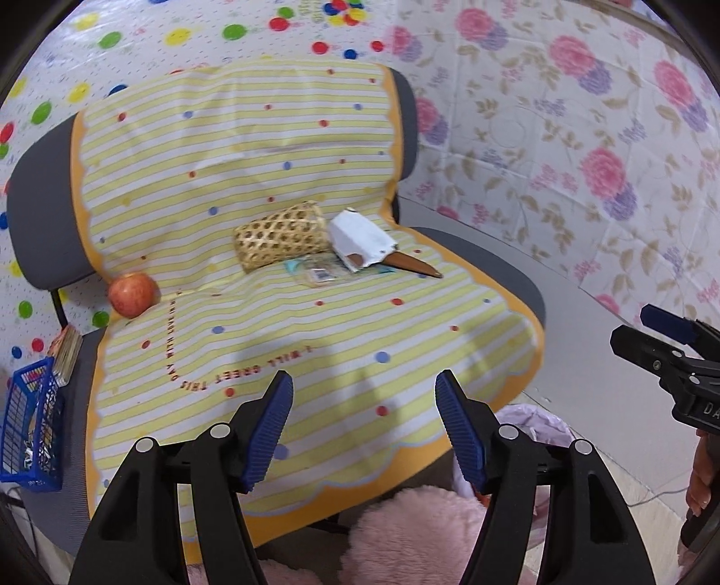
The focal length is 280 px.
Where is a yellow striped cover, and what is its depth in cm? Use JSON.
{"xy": [363, 346], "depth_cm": 28.8}
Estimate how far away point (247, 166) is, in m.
0.35
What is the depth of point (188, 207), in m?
0.33
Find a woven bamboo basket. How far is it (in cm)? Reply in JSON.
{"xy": [293, 232], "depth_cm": 38.4}
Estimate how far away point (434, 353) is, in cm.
28.6
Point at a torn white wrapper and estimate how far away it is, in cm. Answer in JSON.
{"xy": [361, 244], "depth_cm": 41.4}
